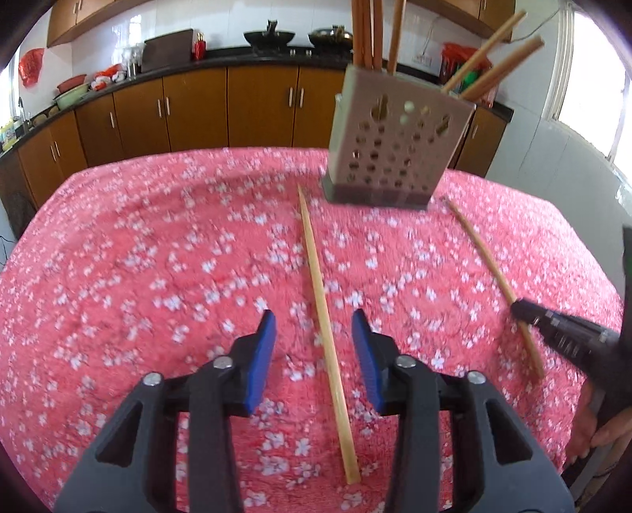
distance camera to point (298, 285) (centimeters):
17.4
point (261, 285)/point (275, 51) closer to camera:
point (261, 285)
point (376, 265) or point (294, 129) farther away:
point (294, 129)
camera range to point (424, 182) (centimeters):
24.2
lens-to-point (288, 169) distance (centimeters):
28.9
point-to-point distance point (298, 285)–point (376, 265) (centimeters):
6.7
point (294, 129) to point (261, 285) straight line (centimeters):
130.9
